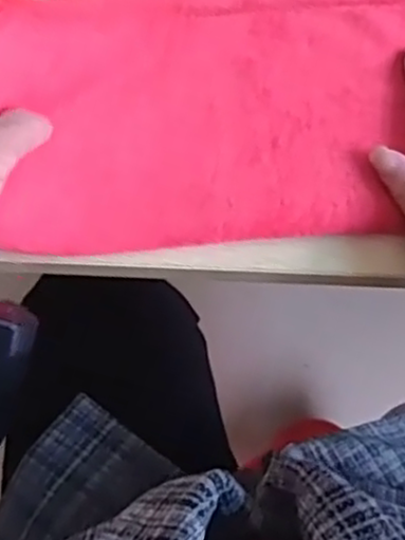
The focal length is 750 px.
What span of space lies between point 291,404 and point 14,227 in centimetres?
84.8

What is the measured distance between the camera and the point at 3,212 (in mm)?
403

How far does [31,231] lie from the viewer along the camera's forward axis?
0.403m

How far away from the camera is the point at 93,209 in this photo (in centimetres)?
40.6

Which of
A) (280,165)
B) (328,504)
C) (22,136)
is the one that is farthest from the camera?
(280,165)

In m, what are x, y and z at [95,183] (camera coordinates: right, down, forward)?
(-0.057, -0.047, 0.407)

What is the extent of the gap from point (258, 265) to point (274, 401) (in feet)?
2.679

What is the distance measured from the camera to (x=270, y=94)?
419 millimetres

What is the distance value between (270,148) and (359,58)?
0.245ft

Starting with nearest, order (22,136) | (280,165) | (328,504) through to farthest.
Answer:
(328,504) < (22,136) < (280,165)

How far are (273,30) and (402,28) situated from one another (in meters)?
0.075

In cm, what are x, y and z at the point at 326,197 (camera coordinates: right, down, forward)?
(6.7, -3.9, 39.6)

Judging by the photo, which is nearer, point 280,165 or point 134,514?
point 134,514

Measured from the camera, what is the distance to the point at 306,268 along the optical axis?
410 mm

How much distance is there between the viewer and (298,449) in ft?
1.698

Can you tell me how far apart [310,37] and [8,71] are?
16.7cm

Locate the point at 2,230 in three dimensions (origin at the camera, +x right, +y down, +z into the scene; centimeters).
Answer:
(-10.4, -2.1, 40.5)

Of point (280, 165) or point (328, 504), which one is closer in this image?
point (328, 504)

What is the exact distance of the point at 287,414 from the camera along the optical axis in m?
1.188

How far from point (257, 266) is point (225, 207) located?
3.7cm

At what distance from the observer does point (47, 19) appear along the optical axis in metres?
0.408

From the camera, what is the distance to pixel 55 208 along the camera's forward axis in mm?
405

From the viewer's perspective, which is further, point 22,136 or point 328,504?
point 22,136
